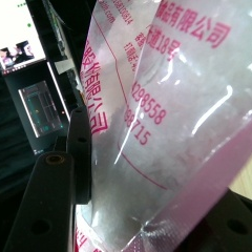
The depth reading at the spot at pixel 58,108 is 180 centimetres.
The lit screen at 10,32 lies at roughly 165 centimetres from the camera.
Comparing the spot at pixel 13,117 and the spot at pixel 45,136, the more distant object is the spot at pixel 13,117.
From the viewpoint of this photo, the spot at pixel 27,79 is 174 centimetres away.
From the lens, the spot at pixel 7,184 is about 238 centimetres away.
